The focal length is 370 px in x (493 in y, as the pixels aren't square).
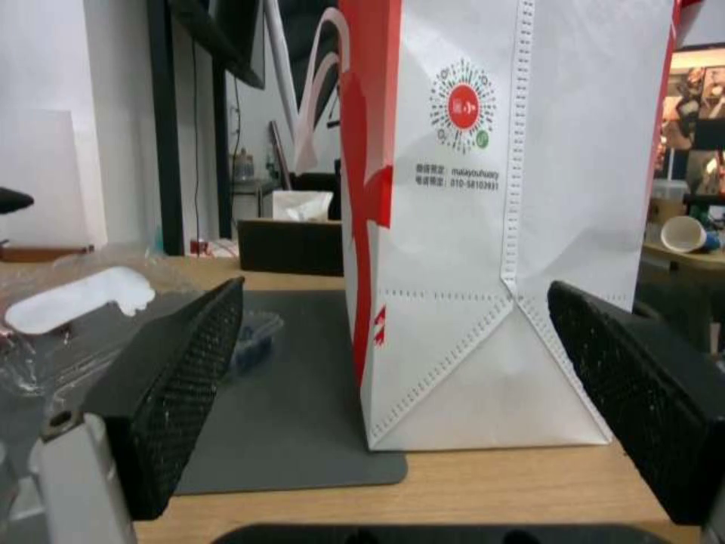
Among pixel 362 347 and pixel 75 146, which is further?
pixel 75 146

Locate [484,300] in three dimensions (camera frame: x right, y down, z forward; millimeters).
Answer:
(81, 14, 248)

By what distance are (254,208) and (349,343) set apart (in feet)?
5.148

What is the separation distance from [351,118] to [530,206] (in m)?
0.152

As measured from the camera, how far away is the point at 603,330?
0.095m

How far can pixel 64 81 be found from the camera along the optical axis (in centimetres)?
74.2

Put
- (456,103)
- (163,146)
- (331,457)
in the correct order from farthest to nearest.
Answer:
(163,146), (331,457), (456,103)

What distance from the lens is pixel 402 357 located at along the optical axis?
257mm

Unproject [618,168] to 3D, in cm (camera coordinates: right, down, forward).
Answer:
(16.5, -5.1, 23.5)

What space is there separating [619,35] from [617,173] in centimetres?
6.3

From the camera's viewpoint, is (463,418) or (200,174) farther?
(200,174)

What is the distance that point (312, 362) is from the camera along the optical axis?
40.4 centimetres

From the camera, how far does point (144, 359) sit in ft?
0.262

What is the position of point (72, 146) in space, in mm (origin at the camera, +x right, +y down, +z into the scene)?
(-581, -189, 718)

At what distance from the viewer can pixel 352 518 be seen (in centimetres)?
22.5

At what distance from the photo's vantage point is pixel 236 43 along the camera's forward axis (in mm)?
1130

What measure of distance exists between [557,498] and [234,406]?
258 millimetres

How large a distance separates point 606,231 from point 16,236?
1.025m

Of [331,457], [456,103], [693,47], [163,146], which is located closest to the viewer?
[456,103]

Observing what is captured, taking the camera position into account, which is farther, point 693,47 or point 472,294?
point 693,47

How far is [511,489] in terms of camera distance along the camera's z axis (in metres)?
0.239

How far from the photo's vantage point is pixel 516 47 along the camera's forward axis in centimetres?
22.5

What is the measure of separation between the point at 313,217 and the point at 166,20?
1.760ft
